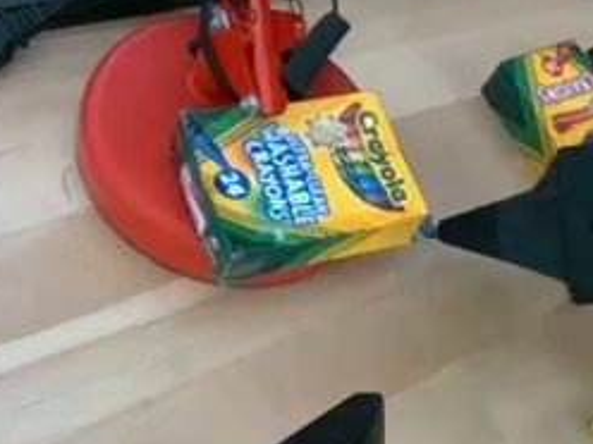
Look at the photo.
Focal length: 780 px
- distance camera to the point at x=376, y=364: 37.8 cm
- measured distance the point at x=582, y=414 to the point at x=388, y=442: 11.6 cm
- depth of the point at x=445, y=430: 36.9 cm
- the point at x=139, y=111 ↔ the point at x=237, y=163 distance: 6.1 cm
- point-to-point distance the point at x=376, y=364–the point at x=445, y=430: 4.8 cm
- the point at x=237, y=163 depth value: 35.3 cm
